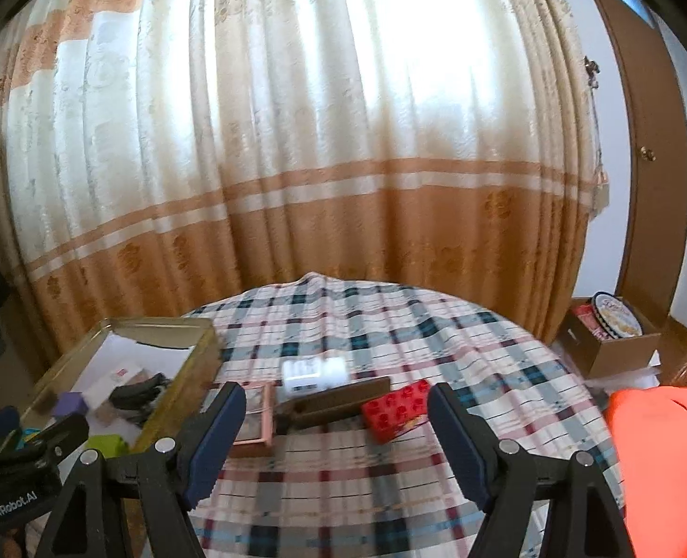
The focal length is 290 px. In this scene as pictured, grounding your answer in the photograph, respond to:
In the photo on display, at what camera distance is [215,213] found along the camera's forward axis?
0.569 m

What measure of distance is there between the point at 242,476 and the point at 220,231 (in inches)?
20.39

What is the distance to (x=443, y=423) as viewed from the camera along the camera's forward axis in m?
0.089

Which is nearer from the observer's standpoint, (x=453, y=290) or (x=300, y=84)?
(x=300, y=84)

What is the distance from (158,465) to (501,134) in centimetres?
80.6

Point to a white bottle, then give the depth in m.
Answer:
[316,371], 0.236 m

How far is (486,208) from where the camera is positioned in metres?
0.666

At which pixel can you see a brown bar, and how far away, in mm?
(337,401), 222 mm

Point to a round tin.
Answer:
[613, 330]

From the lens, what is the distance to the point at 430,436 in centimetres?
19.3

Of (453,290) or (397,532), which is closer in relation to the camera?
(397,532)

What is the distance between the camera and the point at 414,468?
0.169 m

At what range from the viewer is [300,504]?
0.490 ft

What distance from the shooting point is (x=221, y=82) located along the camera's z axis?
1.570 ft

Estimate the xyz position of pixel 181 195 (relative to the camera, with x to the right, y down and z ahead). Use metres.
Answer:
(-0.372, -0.205, 0.583)

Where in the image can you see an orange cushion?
(658, 479)

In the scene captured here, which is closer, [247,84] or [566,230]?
[247,84]

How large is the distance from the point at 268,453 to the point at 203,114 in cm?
60.8

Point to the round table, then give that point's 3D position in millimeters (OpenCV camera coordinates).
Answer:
(379, 503), at (25, 145, 147)

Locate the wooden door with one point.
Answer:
[649, 172]

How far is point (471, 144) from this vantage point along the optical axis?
22.25 inches

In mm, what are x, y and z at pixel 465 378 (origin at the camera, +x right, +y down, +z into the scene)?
(116, 90, 244)

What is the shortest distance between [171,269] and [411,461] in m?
0.618
